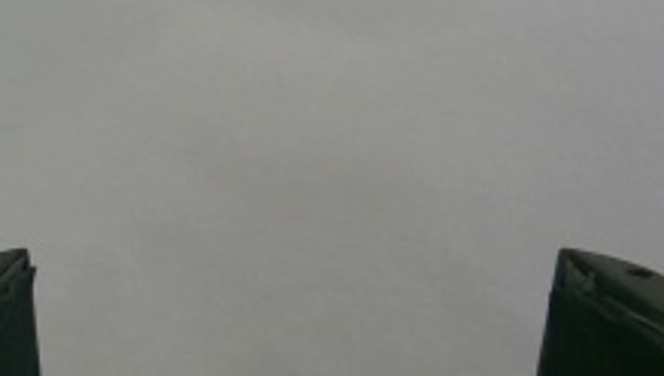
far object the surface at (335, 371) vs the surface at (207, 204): surface at (207, 204)
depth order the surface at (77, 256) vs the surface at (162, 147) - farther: surface at (162, 147)
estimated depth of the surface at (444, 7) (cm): 23.0
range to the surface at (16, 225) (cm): 15.6
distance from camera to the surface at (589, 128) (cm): 20.1
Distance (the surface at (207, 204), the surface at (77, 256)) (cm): 3.5
